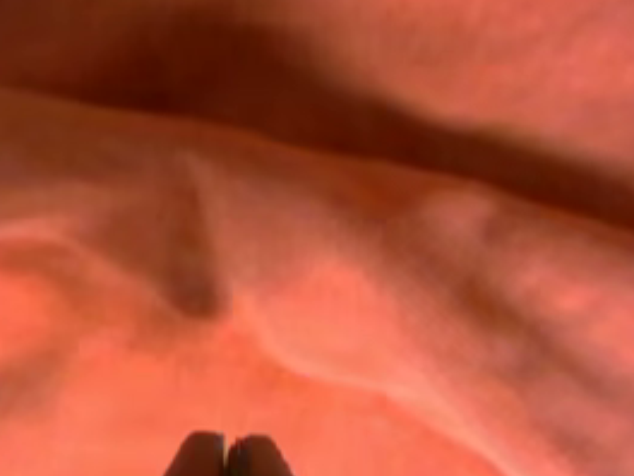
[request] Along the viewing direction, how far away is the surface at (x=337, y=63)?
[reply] 9.5 centimeters
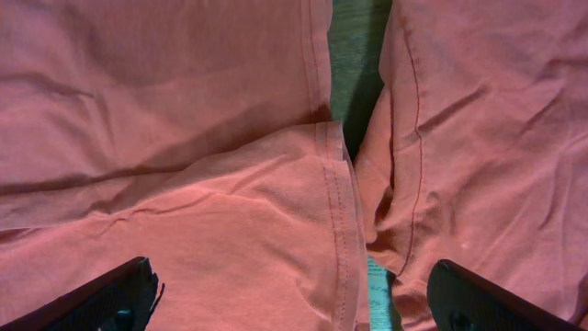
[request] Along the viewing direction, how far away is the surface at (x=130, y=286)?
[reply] 8.1 centimeters
